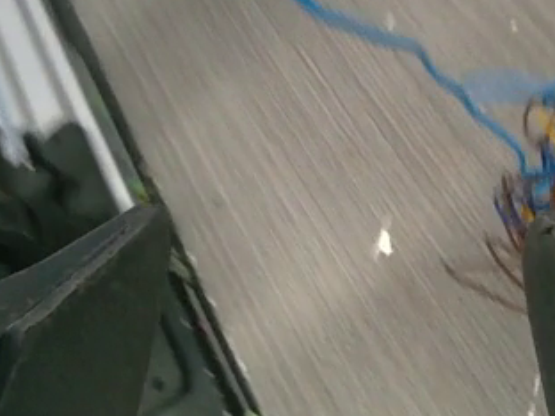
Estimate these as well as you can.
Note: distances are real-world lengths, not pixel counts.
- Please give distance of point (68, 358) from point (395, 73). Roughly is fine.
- 32 cm
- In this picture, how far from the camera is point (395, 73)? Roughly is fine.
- 40 cm
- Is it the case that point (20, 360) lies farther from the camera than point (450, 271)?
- No
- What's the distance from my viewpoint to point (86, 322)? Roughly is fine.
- 11 cm
